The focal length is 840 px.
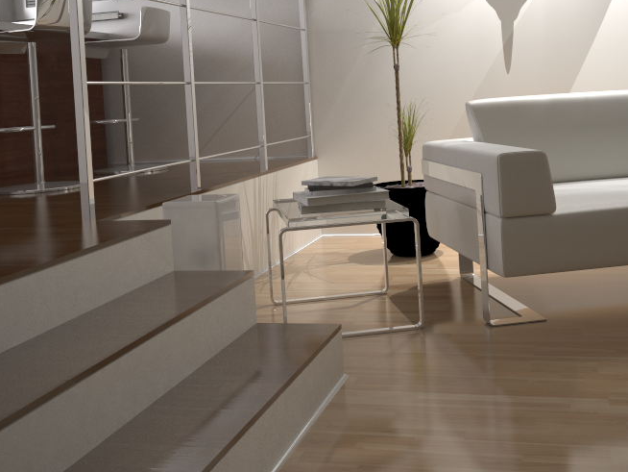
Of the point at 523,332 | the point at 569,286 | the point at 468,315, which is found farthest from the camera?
the point at 569,286

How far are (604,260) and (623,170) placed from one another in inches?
29.8

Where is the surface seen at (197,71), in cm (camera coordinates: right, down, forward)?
(-68, -96, 486)

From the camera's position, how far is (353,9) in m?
4.53

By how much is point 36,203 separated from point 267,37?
1.97m

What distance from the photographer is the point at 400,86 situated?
4529 mm

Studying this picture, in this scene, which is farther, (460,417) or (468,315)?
(468,315)

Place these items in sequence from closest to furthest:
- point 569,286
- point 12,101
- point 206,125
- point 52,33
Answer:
point 569,286, point 52,33, point 12,101, point 206,125

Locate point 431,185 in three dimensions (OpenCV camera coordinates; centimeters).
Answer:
(47, -20, 335)

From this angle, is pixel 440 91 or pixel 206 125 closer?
pixel 440 91

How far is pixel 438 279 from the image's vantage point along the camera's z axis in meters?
3.55

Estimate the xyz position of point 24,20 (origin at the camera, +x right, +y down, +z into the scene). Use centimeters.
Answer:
(-186, -137, 532)

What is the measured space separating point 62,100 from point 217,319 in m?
2.80

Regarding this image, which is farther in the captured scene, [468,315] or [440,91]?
[440,91]

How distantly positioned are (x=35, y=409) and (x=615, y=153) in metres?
2.51

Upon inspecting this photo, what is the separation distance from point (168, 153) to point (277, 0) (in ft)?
3.66

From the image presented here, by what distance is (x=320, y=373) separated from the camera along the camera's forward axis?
7.25 feet

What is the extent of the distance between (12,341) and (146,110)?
10.9 ft

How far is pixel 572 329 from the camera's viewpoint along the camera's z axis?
272cm

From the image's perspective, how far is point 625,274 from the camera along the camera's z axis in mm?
3399

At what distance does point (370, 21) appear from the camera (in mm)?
4516

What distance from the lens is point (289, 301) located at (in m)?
3.31

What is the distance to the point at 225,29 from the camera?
4768mm
